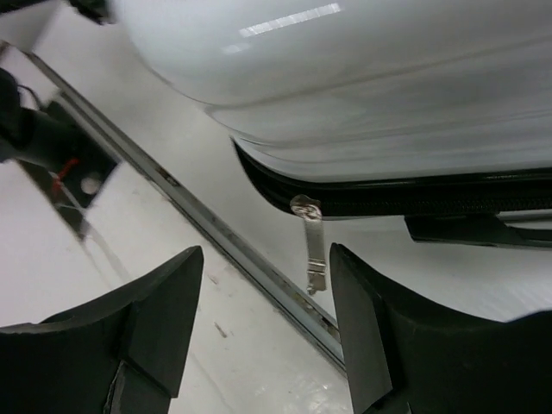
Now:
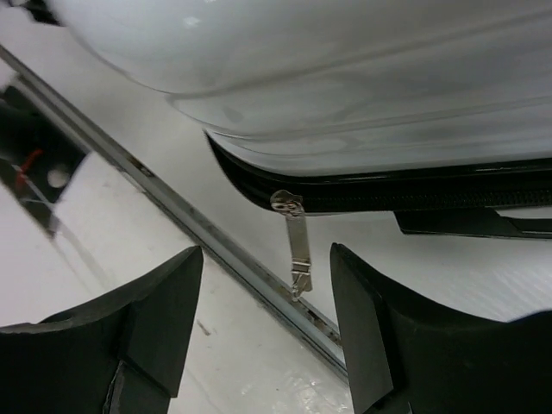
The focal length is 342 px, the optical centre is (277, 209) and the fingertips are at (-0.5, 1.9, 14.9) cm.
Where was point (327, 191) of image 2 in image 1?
[341, 196]
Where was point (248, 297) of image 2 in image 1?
[265, 302]
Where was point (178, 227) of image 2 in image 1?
[201, 234]
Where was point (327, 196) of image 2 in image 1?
[342, 200]
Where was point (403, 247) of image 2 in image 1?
[415, 257]
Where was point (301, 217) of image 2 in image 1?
[318, 220]
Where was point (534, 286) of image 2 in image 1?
[545, 300]
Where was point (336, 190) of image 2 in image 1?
[350, 195]
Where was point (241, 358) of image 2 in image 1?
[256, 361]
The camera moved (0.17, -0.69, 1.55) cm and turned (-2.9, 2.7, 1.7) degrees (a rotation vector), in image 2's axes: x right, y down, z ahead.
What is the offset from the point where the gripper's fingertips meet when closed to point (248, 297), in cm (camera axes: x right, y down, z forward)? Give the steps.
In image 1: (265, 302)
Lens distortion: small
Without the rotation = (265, 302) rotated by (2.9, -2.7, -1.7) degrees = (252, 284)
Shift in y = 284 − 297 = -13 px
Pixels from centre = 284 − 209 = 75 px
Depth = (focal length × move down − pixels from centre × move ahead) / shift = (342 × (-0.69) − 75 × 1.55) / (-13) = (-235.98 − 116.25) / (-13) = -352.23 / (-13) = 27.1 cm
Right of the camera = (x − centre x) × depth / focal length = (248 − 277) × 27.1 / 342 = -2.3 cm
Down from the camera = (y − centre y) × depth / focal length = (297 − 209) × 27.1 / 342 = 7.0 cm
Offset = (right, down, depth) − fingertips = (-2.3, 7.0, 27.1) − (-0.5, 1.9, 14.9) = (-1.8, 5.1, 12.2) cm
Between the fingers? no
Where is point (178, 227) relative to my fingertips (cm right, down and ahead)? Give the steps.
In image 1: (201, 234)
Lens distortion: small
Without the rotation = (201, 234) rotated by (2.9, -2.7, -1.7) degrees = (185, 219)
Shift in y = 219 − 227 = -8 px, too small to triangulate
Depth ≈ 31.4 cm
Right of the camera = (x − centre x) × depth / focal length = (178 − 277) × 31.4 / 342 = -9.1 cm
Down from the camera = (y − centre y) × depth / focal length = (227 − 209) × 31.4 / 342 = 1.7 cm
Offset = (right, down, depth) − fingertips = (-9.1, 1.7, 31.4) − (-0.5, 1.9, 14.9) = (-8.6, -0.2, 16.5) cm
Between the fingers? no
